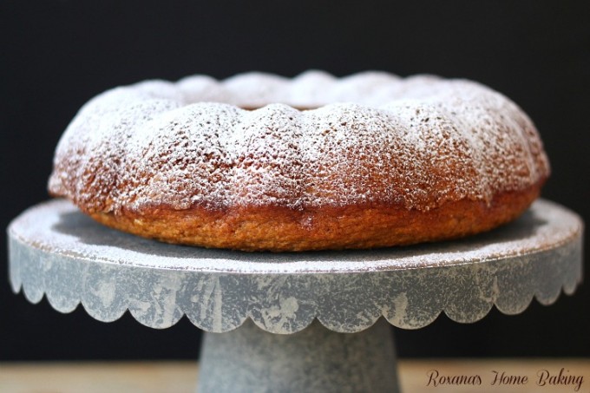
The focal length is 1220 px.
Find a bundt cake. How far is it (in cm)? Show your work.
Location: (302, 161)
Opposite edges: (55, 161), (545, 158)
Apparent span = sqrt((545 - 55)^2 + (161 - 158)^2) = 490 px
Real span ≈ 24.5 cm
Distance = focal length * real span / apparent span = 1220 * 24.5 / 490 = 61.0 cm
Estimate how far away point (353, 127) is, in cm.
60.3
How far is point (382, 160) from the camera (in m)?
0.597
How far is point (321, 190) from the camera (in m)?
0.589
